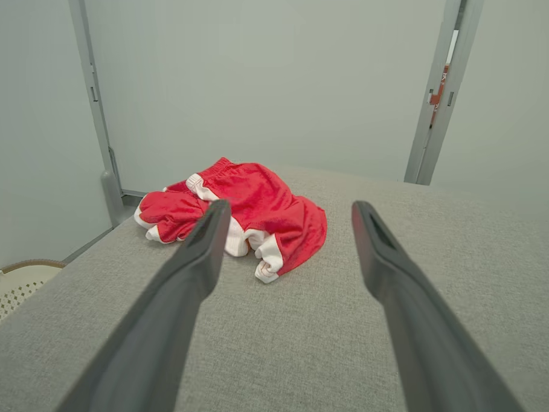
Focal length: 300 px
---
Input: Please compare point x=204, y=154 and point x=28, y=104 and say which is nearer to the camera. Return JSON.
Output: {"answer": "point x=28, y=104"}
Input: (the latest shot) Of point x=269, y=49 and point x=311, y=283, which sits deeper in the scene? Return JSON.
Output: {"answer": "point x=269, y=49"}
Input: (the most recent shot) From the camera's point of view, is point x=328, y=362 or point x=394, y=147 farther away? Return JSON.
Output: {"answer": "point x=394, y=147"}
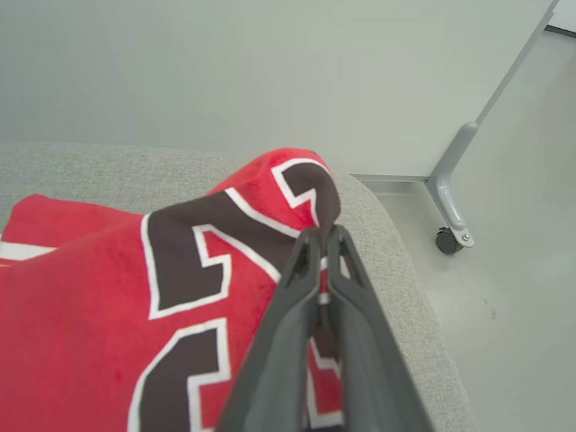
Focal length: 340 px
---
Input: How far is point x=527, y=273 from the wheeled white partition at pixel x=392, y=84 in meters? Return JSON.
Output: {"answer_m": 0.538}
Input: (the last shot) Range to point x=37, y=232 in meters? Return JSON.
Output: {"answer_m": 0.180}
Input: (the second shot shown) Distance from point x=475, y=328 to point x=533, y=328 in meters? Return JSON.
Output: {"answer_m": 0.134}
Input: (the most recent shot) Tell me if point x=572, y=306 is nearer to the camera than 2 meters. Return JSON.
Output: {"answer": true}
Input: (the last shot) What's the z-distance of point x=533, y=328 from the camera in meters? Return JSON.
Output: {"answer_m": 0.646}
